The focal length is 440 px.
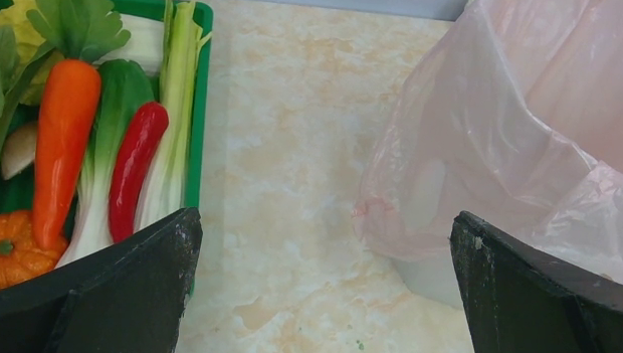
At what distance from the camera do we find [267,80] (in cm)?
57.1

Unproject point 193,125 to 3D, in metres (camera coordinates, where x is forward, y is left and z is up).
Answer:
(0.449, 0.121, 0.053)

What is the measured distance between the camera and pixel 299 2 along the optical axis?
67.0 cm

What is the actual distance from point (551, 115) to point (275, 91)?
325 millimetres

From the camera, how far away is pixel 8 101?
386 millimetres

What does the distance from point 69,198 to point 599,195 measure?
388 millimetres

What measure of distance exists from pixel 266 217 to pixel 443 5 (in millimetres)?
478

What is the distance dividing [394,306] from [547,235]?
0.848ft

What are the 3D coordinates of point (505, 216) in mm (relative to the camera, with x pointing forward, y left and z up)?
(249, -113, -23)

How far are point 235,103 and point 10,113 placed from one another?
235 millimetres

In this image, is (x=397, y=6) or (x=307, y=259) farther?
(x=397, y=6)

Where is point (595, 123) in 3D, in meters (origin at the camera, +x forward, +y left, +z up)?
(0.376, -0.252, 0.047)

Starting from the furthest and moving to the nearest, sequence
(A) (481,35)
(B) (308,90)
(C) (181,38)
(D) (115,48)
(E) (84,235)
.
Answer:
(B) (308,90) → (C) (181,38) → (D) (115,48) → (E) (84,235) → (A) (481,35)

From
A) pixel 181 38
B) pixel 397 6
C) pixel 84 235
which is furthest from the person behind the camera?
pixel 397 6

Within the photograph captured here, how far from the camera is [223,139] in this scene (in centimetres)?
51.4

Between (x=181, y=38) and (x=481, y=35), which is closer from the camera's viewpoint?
(x=481, y=35)

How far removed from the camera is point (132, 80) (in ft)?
1.402

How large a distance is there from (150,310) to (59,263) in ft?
1.002

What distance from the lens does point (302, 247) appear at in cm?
46.5

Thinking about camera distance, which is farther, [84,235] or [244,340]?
[244,340]

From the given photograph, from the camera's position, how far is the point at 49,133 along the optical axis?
0.375 meters

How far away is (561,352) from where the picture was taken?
0.080 metres

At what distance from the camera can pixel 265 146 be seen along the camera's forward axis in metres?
0.520
